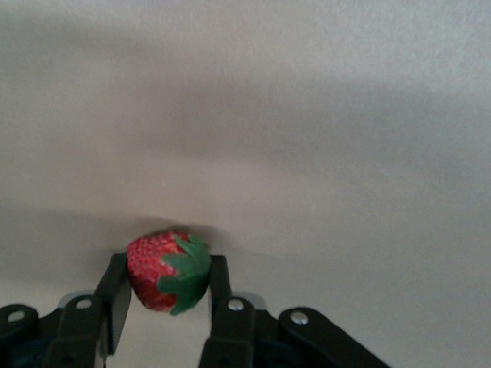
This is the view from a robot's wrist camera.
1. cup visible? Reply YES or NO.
NO
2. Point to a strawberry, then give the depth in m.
column 165, row 271, 0.141 m
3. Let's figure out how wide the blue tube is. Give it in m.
There isn't a blue tube in this view.
